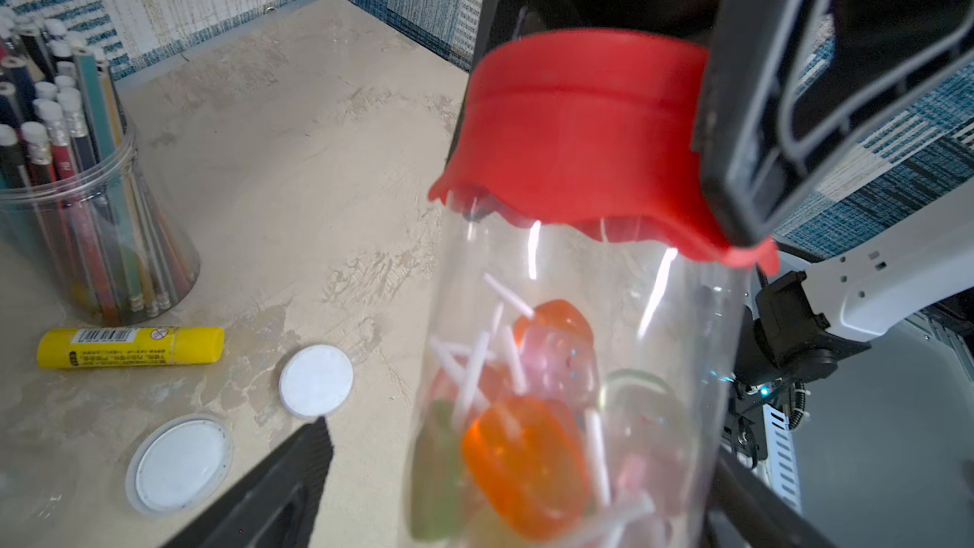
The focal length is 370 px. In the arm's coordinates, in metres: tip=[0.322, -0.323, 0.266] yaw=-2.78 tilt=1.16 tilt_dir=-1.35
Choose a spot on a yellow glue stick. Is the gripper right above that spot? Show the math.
Yellow glue stick: pixel (129, 347)
Spot straight below the gripper: (404, 515)
Gap right in the picture ≈ -0.203 m
Gap up in the picture ≈ 0.083 m
Picture right, in the arm's axes = (cos(yaw), sin(yaw)) = (cos(-2.78), sin(-2.78)) = (-0.935, -0.354)
Picture up, in the arm's axes = (-sin(yaw), cos(yaw)) = (0.354, -0.935)
Move = gap right · picture right + gap up · picture up = -0.203 · (-0.935, -0.354) + 0.083 · (0.354, -0.935) = (0.219, -0.006) m
New position = tip + move = (0.322, -0.323) + (0.219, -0.006) = (0.541, -0.329) m
Length of the move = √(0.219² + (-0.006)²) = 0.219 m
Lined up (within 0.02 m)? 0.219 ≥ 0.02, so no
